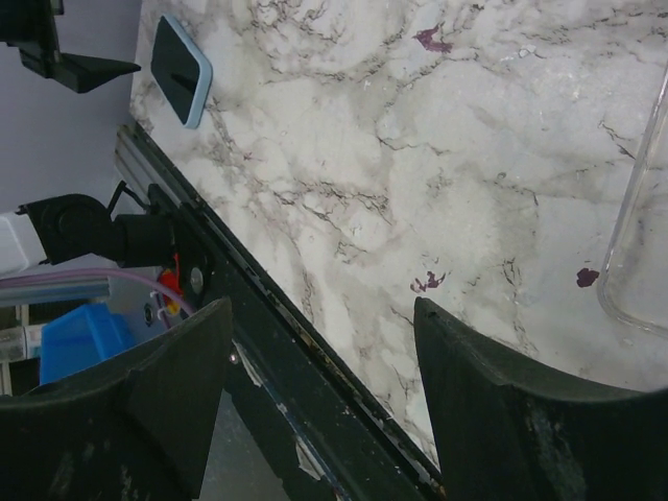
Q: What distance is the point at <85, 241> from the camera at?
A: 41cm
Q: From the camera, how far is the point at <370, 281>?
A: 27cm
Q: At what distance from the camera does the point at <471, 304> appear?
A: 21cm
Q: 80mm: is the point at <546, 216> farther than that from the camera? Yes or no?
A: yes
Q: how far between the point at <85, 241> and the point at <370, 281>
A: 32cm
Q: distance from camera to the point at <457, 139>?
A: 22cm
